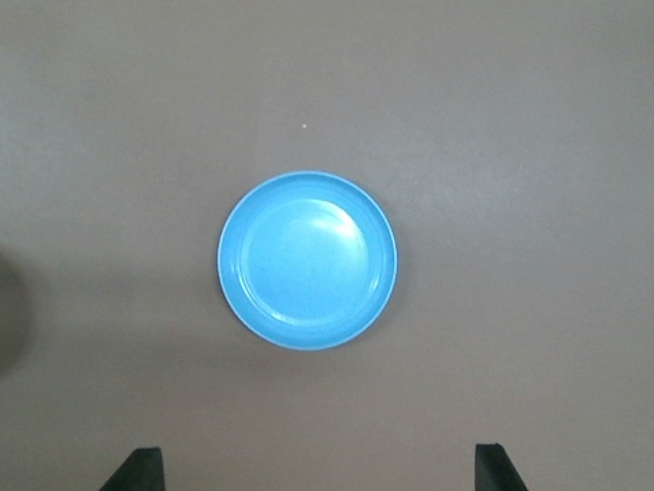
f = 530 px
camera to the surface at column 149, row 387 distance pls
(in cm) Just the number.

62.1

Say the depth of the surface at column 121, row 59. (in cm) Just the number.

60.9

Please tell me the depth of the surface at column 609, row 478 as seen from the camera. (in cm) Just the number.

61.0

